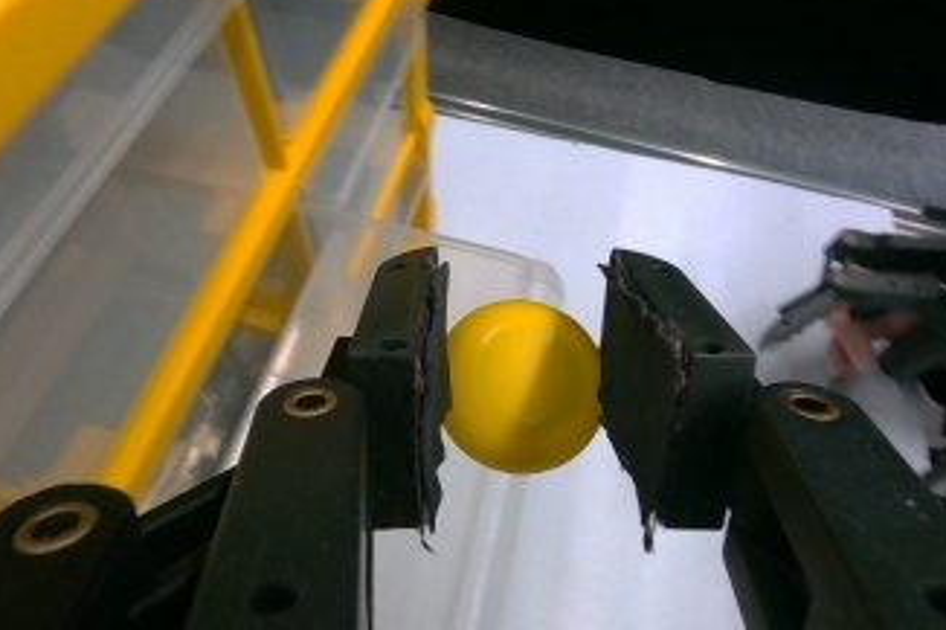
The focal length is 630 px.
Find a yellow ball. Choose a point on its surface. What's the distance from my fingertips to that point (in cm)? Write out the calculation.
Where the fingertips would meet: at (521, 318), depth ≈ 11.2 cm
Yellow ball: at (520, 349), depth ≈ 9.8 cm
Forward = object depth − fingertip depth = 9.8 − 11.2 = -1.4 cm
Right of the fingertips ≈ -0.1 cm
Down from the fingertips ≈ 0.4 cm
Total distance = √(forward² + right² + down²) = √((-1.4)² + (-0.1)² + 0.4²) = 1.5 cm
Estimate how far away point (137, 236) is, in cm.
14.3
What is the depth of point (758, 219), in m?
0.470
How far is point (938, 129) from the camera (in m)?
1.339
